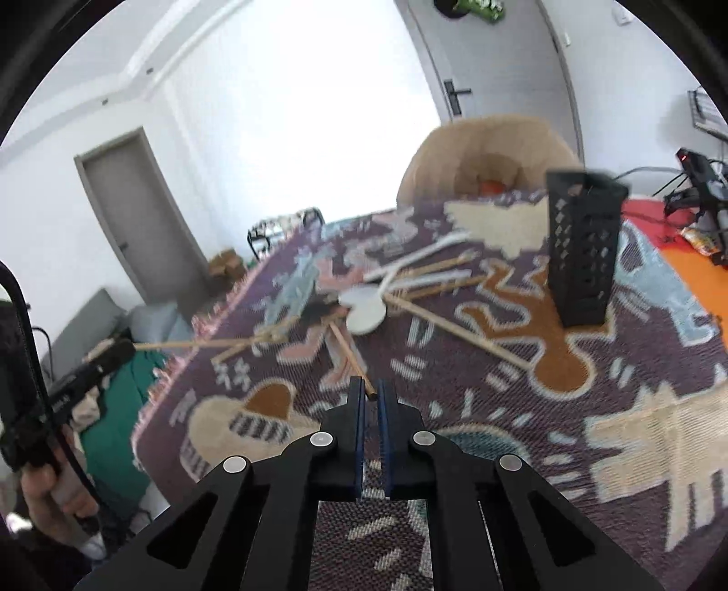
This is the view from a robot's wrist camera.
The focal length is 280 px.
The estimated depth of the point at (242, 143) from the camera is 173.2 centimeters.
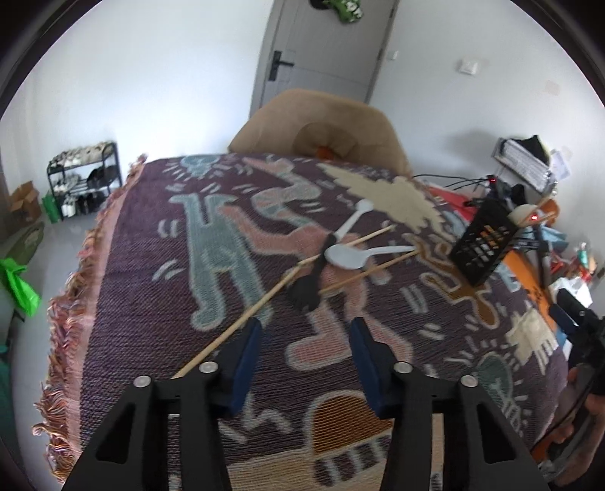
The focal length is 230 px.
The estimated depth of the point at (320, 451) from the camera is 12.1 centimeters.
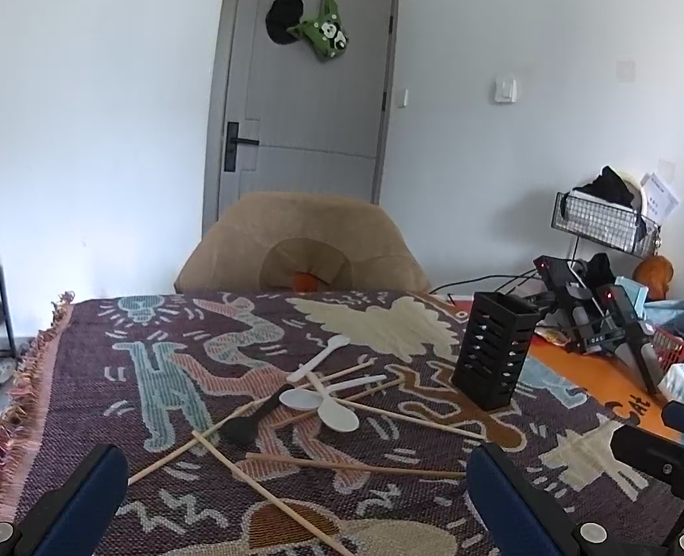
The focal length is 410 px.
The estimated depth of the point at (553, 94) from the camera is 104.5 centimeters.
